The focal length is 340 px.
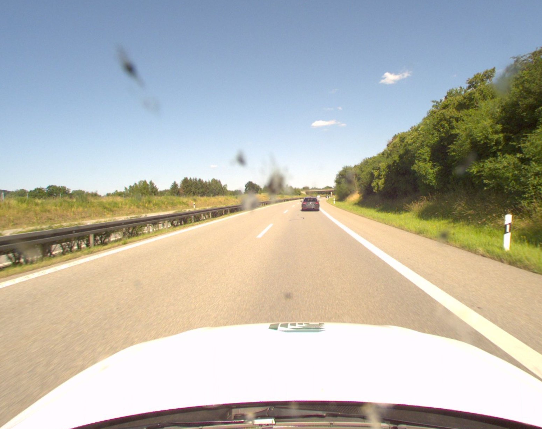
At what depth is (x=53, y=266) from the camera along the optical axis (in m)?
7.89

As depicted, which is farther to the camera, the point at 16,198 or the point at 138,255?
the point at 16,198

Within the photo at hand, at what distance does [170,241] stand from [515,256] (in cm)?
982

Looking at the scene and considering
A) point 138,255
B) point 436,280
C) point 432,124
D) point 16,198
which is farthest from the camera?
point 16,198

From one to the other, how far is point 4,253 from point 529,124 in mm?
20104

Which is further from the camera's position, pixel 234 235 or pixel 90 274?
pixel 234 235

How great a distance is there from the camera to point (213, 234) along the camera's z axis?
1360cm

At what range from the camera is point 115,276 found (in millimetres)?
6748

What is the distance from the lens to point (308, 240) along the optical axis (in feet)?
37.3

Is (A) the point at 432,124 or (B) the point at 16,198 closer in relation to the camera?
(A) the point at 432,124

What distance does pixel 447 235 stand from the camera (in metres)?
10.9

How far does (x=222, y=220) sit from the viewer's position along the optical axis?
21.3 meters

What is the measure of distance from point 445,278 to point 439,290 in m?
0.92

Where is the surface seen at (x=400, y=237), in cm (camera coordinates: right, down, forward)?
(462, 79, 1187)

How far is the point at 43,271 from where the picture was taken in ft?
24.3

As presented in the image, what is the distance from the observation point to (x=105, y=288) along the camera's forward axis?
19.5ft

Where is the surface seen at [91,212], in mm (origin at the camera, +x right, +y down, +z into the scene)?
(-19828, -315, 39191)

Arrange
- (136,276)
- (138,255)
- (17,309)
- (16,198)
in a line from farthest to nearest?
(16,198), (138,255), (136,276), (17,309)

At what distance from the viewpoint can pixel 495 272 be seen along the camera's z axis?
6.35m

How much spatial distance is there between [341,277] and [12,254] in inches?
311

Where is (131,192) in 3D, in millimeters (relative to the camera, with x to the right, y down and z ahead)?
(-21169, -3440, 53342)

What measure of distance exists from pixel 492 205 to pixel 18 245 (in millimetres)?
17195

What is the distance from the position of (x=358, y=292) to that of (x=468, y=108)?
67.8ft
